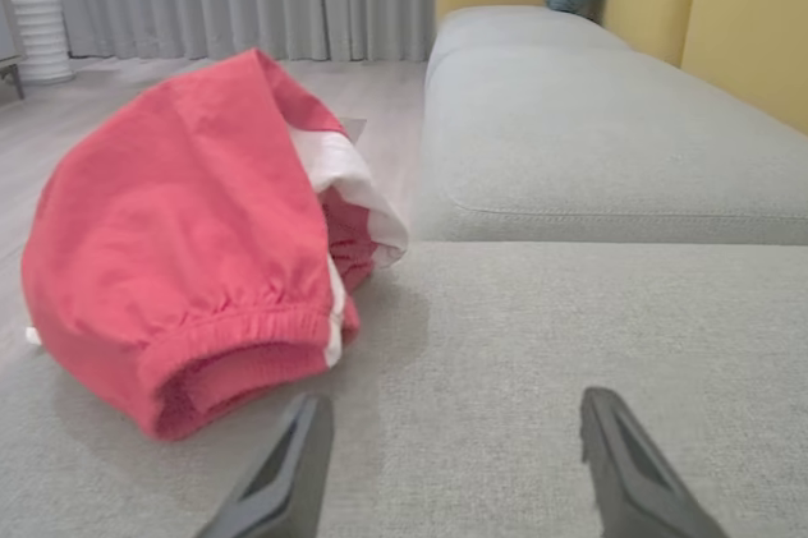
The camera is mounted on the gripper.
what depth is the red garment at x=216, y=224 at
Roughly 278 millimeters from the viewpoint.
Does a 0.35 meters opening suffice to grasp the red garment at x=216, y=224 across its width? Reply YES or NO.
YES
